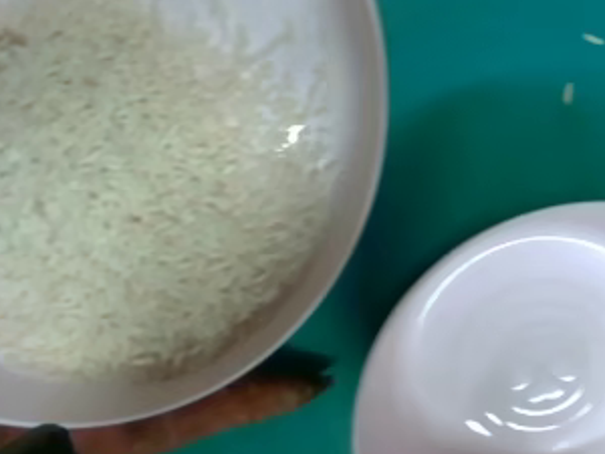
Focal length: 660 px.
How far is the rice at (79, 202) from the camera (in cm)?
20.0
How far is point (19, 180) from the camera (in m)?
0.19
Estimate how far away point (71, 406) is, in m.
0.19
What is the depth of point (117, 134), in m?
0.19
